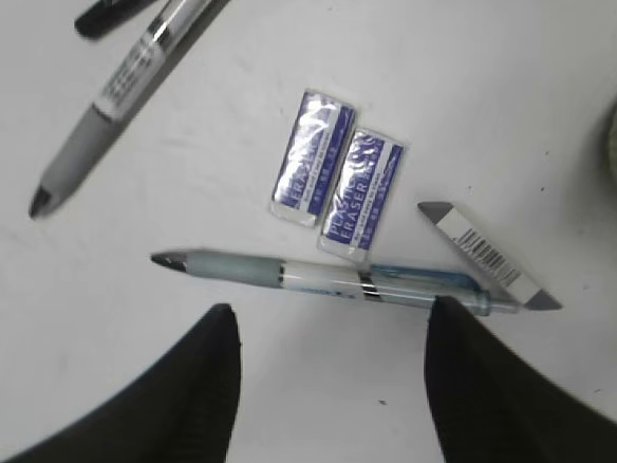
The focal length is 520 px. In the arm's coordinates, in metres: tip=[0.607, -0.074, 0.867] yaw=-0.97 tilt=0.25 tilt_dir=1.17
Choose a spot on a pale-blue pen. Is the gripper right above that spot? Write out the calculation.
Pale-blue pen: pixel (317, 277)
Spot straight below the gripper: (359, 255)
Error right in the picture ≈ -0.017 m
Error up in the picture ≈ -0.010 m
Picture right, in the arm's axes = (cos(yaw), sin(yaw)) = (cos(-0.97), sin(-0.97)) = (0.565, -0.825)
Picture up, in the arm's axes = (-sin(yaw), cos(yaw)) = (0.825, 0.565)
Move = error right × picture right + error up × picture up = -0.017 × (0.565, -0.825) + (-0.010) × (0.825, 0.565) = (-0.018, 0.008) m
New position = tip + move = (0.607, -0.074) + (-0.018, 0.008) = (0.589, -0.066) m
Distance to move = √((-0.018)² + 0.008²) = 0.01970 m
Lined up (within 0.02 m)? 0.01970 < 0.02, so yes
